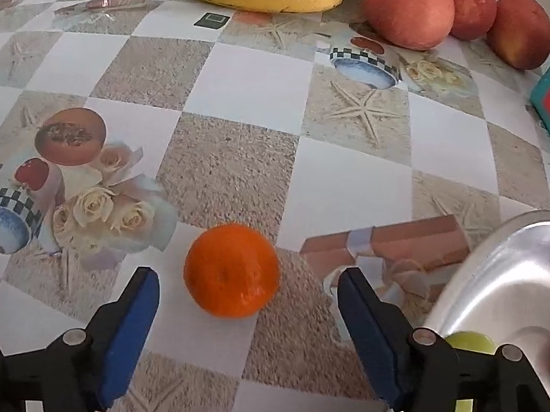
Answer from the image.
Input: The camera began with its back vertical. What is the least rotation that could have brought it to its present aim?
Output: 66 deg
